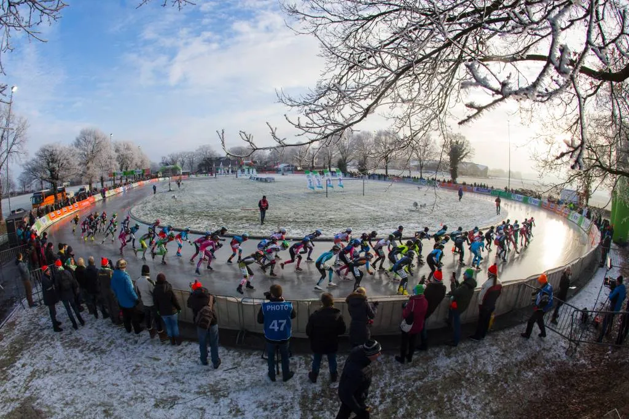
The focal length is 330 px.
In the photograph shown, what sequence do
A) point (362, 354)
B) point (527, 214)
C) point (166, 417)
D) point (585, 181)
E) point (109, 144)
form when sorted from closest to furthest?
1. point (362, 354)
2. point (166, 417)
3. point (585, 181)
4. point (527, 214)
5. point (109, 144)

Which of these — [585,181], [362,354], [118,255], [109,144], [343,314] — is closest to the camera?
[362,354]

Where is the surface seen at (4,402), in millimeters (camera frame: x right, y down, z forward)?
(-4780, 2970, 5059)

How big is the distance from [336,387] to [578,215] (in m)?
24.2

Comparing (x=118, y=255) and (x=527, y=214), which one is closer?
(x=118, y=255)

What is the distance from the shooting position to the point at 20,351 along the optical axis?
6.39 metres

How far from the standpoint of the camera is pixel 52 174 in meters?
39.2

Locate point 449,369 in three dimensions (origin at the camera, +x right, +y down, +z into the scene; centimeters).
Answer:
(234, 277, 567)

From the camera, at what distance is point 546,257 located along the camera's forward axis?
46.1 feet

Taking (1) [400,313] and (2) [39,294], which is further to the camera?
(2) [39,294]

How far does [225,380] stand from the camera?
212 inches

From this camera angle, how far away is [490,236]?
1368cm

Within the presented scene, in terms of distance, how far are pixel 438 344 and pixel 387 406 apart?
77.4 inches

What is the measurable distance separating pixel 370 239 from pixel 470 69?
358 inches

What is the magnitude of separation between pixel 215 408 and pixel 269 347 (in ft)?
3.63

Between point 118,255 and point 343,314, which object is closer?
point 343,314

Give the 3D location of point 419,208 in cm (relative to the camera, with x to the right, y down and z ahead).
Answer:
(825, -7, 2569)

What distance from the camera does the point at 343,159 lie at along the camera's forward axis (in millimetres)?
79250

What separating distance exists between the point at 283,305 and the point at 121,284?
145 inches

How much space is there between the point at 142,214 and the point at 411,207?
67.8 ft

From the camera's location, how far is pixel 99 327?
719cm

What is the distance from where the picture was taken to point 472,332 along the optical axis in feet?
22.4

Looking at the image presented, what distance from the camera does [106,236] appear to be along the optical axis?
57.1 feet
